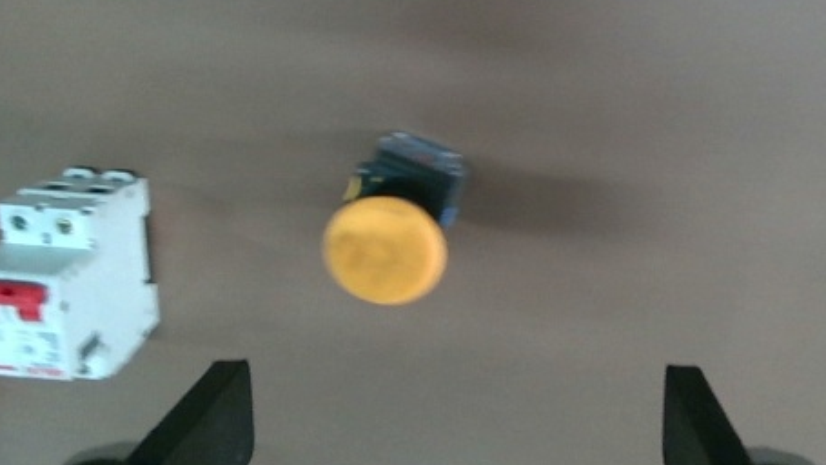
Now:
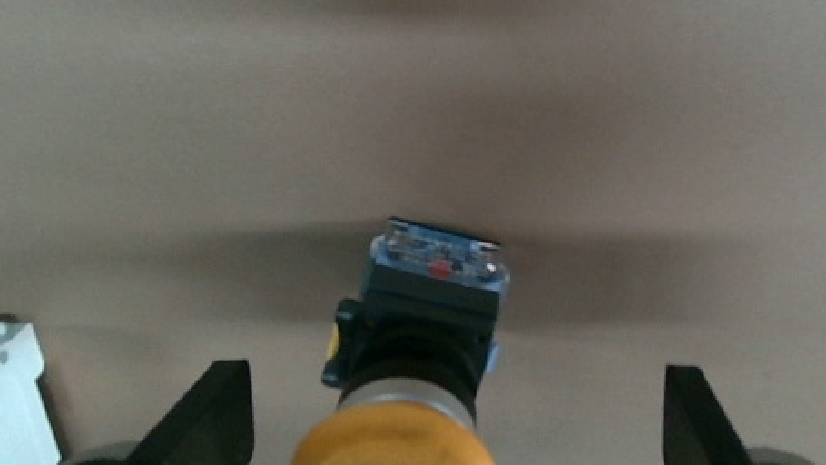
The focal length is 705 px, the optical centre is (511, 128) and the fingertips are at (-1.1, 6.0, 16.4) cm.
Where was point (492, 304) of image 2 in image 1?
[455, 182]
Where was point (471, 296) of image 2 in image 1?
[441, 176]
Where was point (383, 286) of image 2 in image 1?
[385, 160]
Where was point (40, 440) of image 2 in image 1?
[140, 259]
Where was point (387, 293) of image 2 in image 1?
[386, 164]
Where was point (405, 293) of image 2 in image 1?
[398, 166]
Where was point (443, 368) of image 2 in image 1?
[419, 201]
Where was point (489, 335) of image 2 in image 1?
[450, 199]
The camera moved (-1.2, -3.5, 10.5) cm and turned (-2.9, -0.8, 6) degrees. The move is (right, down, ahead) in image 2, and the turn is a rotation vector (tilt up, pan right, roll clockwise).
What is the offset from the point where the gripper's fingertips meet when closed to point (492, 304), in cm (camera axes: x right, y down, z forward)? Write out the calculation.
Same point in image 1: (455, 182)
Lens distortion: small
Corrected for the turn = (455, 182) rotated by (2.9, 0.8, -6) degrees = (469, 151)
Parallax in y = 151 - 304 = -153 px
Pixels from centre = 151 - 128 = 23 px
Depth = (focal length * move down - pixels from centre * move ahead) / parallax = (705 * (-3.5) - 23 * 10.5) / (-153) = (-2467.5 - 241.5) / (-153) = -2709 / (-153) = 17.7 cm
Right of the camera = (x - centre x) * depth / focal length = (492 - 511) * 17.7 / 705 = -0.5 cm
Down from the camera = (y - centre y) * depth / focal length = (304 - 128) * 17.7 / 705 = 4.4 cm
From the fingertips = (right, down, depth) - fingertips = (-0.5, 4.4, 17.7) - (-1.1, 6.0, 16.4) = (0.6, -1.6, 1.3) cm
Between the fingers? maybe
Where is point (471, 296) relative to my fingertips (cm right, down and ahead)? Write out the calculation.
Same point in image 1: (441, 176)
Lens distortion: small
Corrected for the turn = (441, 176) rotated by (2.9, 0.8, -6) degrees = (455, 147)
Parallax in y = 147 - 296 = -149 px
Pixels from centre = 147 - 128 = 19 px
Depth = (focal length * move down - pixels from centre * move ahead) / parallax = (705 * (-3.5) - 19 * 10.5) / (-149) = (-2467.5 - 199.5) / (-149) = -2667 / (-149) = 17.9 cm
Right of the camera = (x - centre x) * depth / focal length = (471 - 511) * 17.9 / 705 = -1.0 cm
Down from the camera = (y - centre y) * depth / focal length = (296 - 128) * 17.9 / 705 = 4.3 cm
From the fingertips = (right, down, depth) - fingertips = (-1.0, 4.3, 17.9) - (-1.1, 6.0, 16.4) = (0.1, -1.7, 1.5) cm
Between the fingers? no
